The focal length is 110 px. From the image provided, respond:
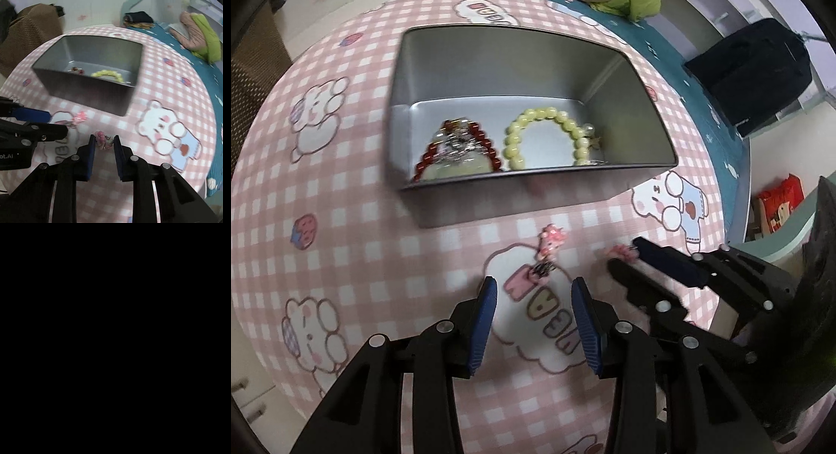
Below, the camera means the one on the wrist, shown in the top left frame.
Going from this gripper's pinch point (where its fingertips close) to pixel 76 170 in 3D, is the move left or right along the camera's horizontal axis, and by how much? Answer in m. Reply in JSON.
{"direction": "left", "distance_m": 0.017}

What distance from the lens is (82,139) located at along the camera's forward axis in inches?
5.38

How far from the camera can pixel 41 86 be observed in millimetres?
174

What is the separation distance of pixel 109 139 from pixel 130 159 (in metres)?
0.053

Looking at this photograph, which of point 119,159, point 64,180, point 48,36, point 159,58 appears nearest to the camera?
point 64,180

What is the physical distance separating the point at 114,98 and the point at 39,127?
8.3 centimetres

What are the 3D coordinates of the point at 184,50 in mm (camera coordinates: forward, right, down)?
(792, 802, -647)

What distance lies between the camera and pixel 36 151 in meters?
0.123

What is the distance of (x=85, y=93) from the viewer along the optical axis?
12.6cm

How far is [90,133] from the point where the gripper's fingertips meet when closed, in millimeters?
25

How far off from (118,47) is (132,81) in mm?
65

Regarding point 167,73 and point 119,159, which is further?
point 167,73

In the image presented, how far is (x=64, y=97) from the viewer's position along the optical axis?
0.156m

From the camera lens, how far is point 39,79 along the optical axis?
12.5 cm

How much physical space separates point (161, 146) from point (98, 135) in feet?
0.299

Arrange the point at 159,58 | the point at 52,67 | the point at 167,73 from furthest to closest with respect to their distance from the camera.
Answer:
the point at 159,58, the point at 167,73, the point at 52,67

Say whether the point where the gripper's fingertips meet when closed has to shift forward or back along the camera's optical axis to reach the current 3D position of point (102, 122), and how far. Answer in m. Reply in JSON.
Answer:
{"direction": "forward", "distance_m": 0.020}

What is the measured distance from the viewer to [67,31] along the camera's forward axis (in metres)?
0.938

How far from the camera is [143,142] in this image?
0.452ft

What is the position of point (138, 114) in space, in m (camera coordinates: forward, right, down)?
(0.156, 0.040, 0.004)

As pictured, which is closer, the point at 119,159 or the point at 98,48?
the point at 119,159

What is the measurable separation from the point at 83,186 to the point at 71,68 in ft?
0.683

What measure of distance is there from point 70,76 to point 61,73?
11mm

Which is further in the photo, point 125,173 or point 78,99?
point 78,99

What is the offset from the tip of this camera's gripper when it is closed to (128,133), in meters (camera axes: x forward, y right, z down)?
(0.014, 0.032, -0.006)

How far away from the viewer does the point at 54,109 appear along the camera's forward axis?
154 millimetres

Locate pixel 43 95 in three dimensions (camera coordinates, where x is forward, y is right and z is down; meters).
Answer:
(0.165, -0.123, -0.029)
